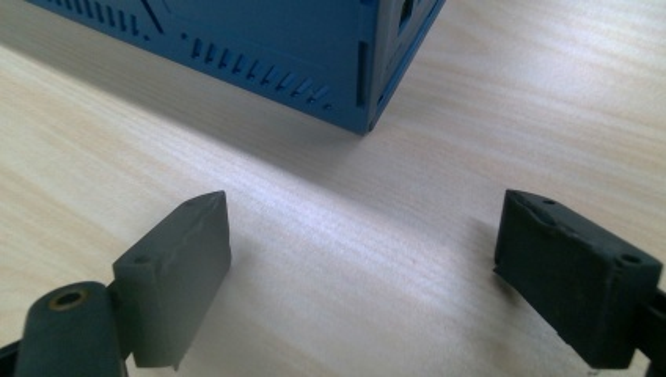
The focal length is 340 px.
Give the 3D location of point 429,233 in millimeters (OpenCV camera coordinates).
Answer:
(31, 14, 109)

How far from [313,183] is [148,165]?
6.0cm

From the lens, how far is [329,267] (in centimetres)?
10.5

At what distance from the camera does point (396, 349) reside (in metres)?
0.10

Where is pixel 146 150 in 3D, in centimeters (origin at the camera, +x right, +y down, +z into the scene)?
(-6.8, -1.4, 12.5)

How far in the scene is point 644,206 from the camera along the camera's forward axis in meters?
0.11

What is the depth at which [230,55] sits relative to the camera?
0.12m

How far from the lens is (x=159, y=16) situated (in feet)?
0.40

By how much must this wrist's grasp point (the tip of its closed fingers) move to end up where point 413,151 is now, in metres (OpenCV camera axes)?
(0.020, -0.020, 0.009)

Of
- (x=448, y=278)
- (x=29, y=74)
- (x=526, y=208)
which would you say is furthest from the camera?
(x=29, y=74)

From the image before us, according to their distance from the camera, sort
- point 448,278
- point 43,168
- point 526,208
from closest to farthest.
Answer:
point 526,208 → point 448,278 → point 43,168

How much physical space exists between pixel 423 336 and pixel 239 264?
2.30 inches

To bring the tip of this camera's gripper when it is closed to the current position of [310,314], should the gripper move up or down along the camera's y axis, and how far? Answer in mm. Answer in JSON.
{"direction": "down", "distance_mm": 30}

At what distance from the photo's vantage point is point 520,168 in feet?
0.38

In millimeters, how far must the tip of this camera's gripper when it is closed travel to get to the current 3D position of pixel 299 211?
20

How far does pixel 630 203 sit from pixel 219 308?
13.4 cm

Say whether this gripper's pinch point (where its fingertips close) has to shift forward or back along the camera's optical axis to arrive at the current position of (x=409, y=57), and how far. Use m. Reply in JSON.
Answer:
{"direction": "forward", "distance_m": 0.023}

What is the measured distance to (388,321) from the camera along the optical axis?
0.10 m

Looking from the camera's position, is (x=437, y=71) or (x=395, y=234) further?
(x=437, y=71)

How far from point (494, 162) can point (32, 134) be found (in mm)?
172

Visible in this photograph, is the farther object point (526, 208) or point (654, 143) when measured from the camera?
point (654, 143)

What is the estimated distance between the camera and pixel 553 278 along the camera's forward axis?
0.233 feet

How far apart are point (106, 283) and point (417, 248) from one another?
0.307 feet

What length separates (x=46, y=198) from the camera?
0.387ft

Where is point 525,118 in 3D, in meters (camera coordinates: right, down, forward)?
(0.072, -0.026, 0.126)

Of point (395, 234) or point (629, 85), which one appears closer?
point (395, 234)

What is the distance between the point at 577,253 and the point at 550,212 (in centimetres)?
1.2
